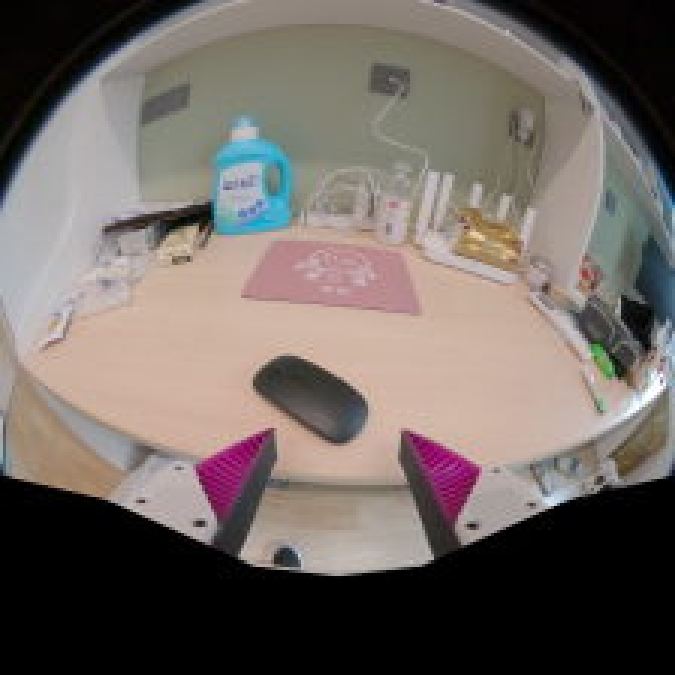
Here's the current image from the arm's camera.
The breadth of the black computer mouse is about 0.053m.
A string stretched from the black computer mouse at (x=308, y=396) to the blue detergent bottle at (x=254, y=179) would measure 0.462m.
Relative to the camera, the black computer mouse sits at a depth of 0.225m.
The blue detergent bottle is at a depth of 0.452m.
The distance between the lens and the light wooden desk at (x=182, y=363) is 0.259m.
